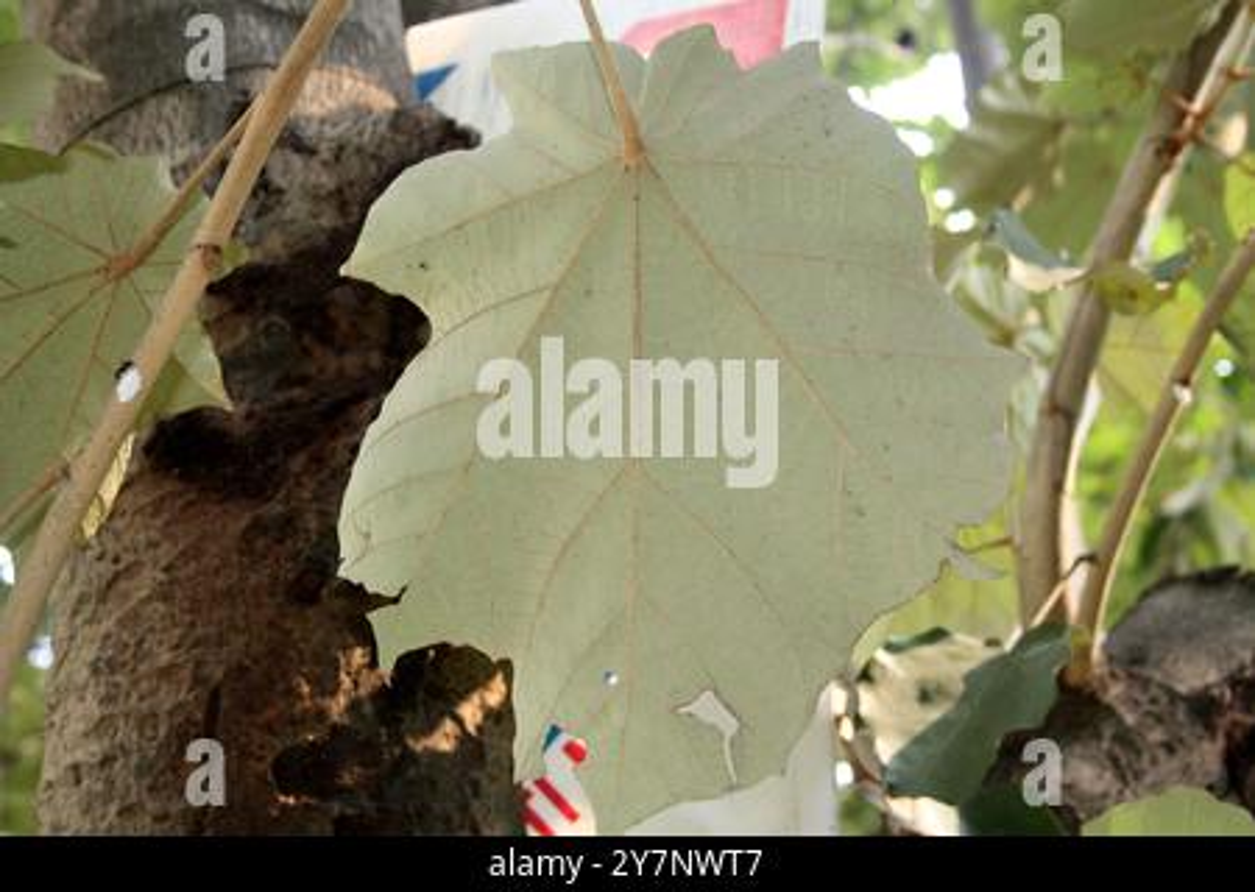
From the image, the width of the green leaf at x=670, y=285 is estimated at 14.1 cm.
distance from the green leaf at x=670, y=285 to the small green leaf at x=983, y=720 is roughly 20.4 cm
The green leaf at x=670, y=285 has a depth from the camera of 66.6 cm.
The camera is separated from the small green leaf at x=983, y=720 by 80.5 cm.
